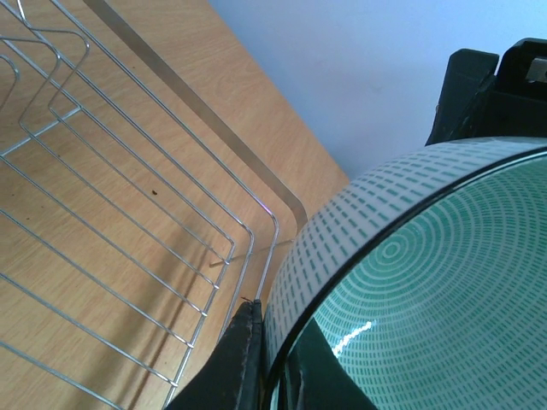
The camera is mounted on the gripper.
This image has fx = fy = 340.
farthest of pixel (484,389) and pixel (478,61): pixel (478,61)
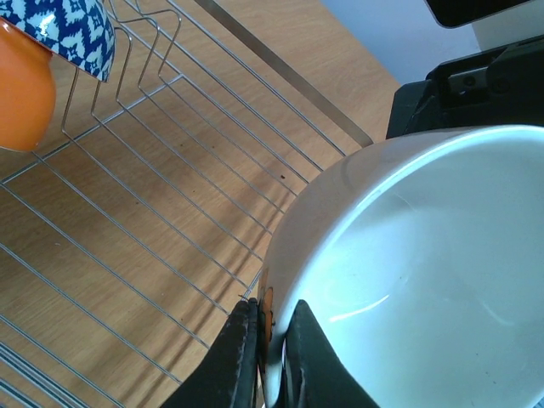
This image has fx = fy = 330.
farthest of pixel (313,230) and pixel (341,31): pixel (341,31)
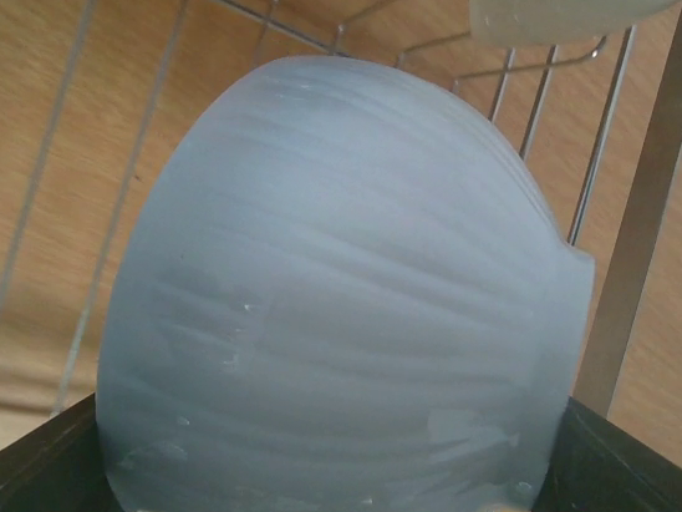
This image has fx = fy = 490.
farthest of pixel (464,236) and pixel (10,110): pixel (10,110)
